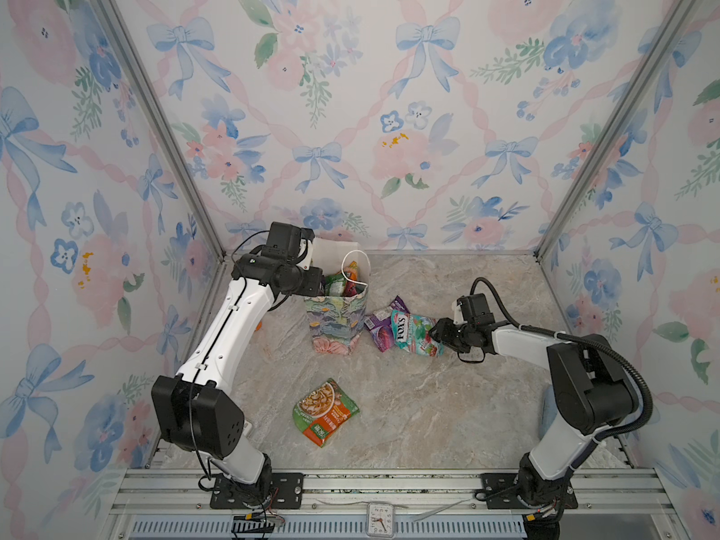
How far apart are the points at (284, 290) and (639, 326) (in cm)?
86.0
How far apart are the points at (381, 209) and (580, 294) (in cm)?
68.7
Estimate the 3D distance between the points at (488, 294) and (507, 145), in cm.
45.7
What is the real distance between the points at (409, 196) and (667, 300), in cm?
70.8
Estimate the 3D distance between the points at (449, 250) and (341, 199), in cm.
45.2
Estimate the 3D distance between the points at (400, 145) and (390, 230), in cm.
31.6
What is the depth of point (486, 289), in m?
1.134
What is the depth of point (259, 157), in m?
0.989
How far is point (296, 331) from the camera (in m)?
1.023
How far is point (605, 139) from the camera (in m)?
0.910
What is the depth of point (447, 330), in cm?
88.8
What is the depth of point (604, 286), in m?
0.959
